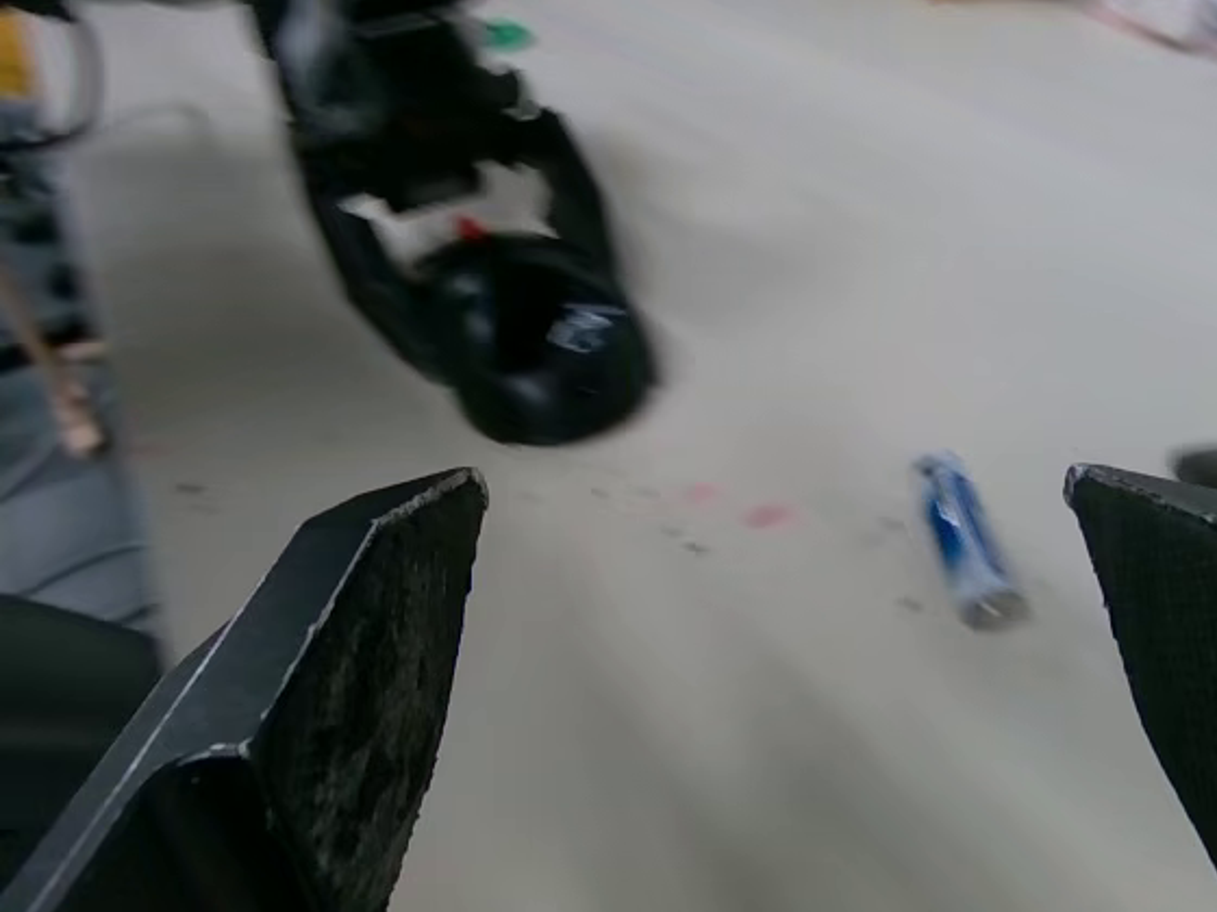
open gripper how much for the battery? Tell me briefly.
14 millimetres wide.
